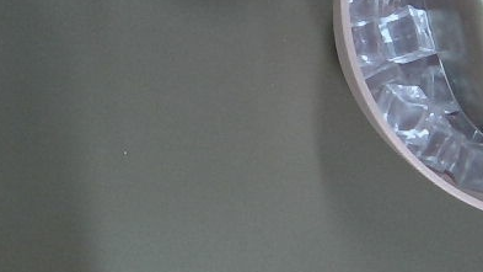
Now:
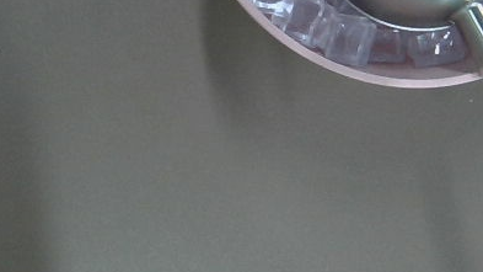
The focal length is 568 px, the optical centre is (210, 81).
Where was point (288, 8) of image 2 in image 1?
[419, 134]
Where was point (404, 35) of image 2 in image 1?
out of view
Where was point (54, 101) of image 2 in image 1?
[176, 200]
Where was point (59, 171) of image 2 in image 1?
[179, 268]
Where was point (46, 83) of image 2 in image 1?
[168, 183]
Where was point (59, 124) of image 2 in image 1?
[180, 223]
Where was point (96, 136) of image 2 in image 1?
[214, 234]
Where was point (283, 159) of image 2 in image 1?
[390, 259]
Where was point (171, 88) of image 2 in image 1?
[285, 188]
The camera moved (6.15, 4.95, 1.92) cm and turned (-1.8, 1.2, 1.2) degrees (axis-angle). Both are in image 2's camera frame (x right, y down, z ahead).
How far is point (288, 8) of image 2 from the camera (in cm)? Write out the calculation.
Match in image 1: (419, 134)
Lens distortion: small
Corrected for the turn = (419, 134) rotated by (1.8, -1.2, -1.2) degrees = (406, 112)
Shift in x = 406 - 288 = 118 px
Pixels from centre = 406 - 210 = 196 px
Depth = (focal length * move right - pixels from centre * move ahead) / shift = (568 * 6.15 - 196 * 1.92) / 118 = (3493.2 - 376.32) / 118 = 3116.88 / 118 = 26.4 cm
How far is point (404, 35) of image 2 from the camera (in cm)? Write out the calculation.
Match in image 1: out of view, so can't triangulate
Depth ≈ 26.3 cm
